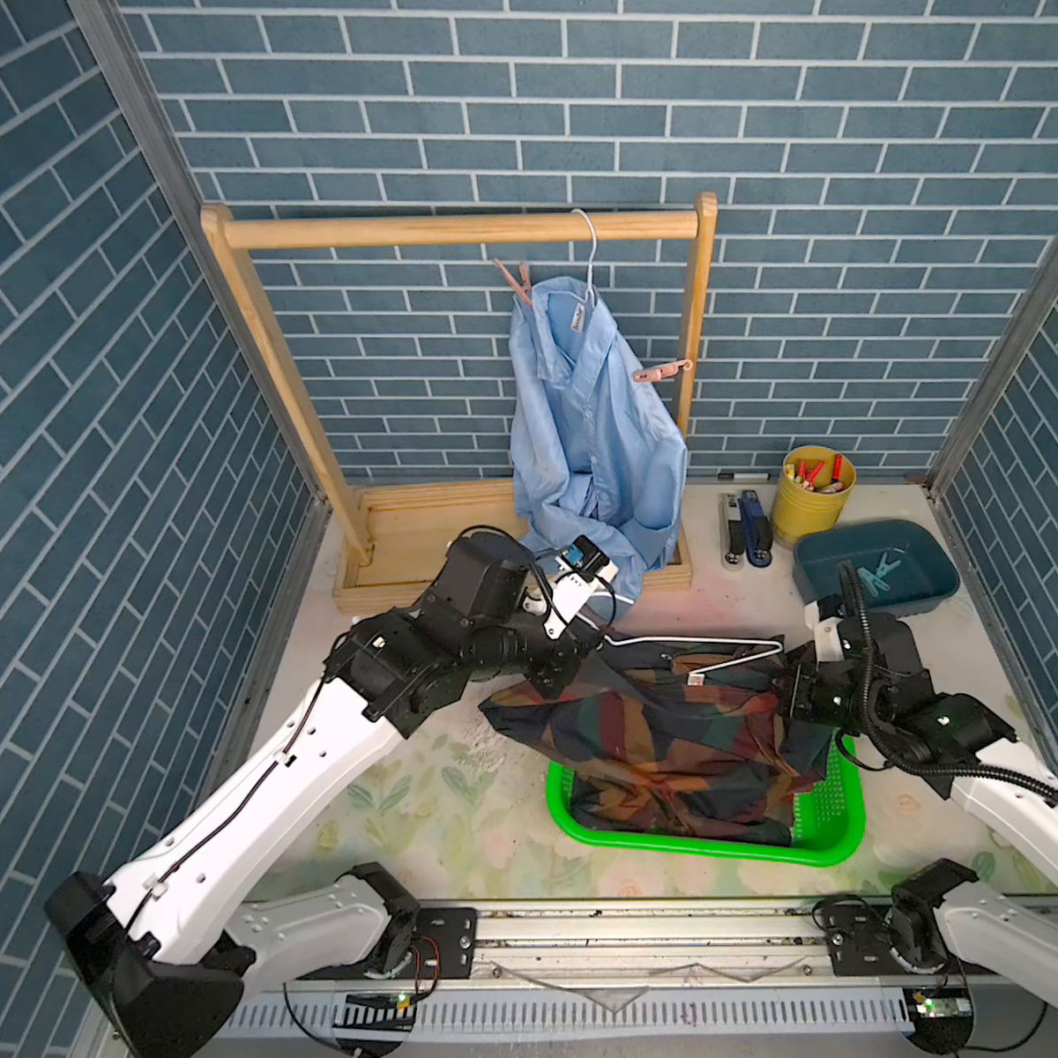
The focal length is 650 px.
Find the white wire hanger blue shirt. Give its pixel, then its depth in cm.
(592, 297), 77.8 cm
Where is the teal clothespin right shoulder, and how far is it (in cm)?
(875, 582), 107.7 cm
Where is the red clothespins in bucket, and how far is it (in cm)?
(800, 471), 107.0 cm
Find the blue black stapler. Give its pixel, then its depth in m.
(757, 527), 1.109 m
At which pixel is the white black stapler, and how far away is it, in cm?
(736, 540), 107.5 cm
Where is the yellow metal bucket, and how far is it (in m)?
(814, 483), 1.092 m
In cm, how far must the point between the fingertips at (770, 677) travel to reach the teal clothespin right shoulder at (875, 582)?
36.7
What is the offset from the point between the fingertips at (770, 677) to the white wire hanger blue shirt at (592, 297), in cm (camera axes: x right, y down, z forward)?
-22.4, -46.4, -4.1
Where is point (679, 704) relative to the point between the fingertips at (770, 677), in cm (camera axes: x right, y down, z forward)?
-12.1, 2.1, -5.4
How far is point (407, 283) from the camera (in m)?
0.971
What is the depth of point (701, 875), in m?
0.802
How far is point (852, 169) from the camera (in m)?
0.849
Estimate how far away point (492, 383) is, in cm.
111.3
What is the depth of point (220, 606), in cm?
95.8
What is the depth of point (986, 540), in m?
1.139
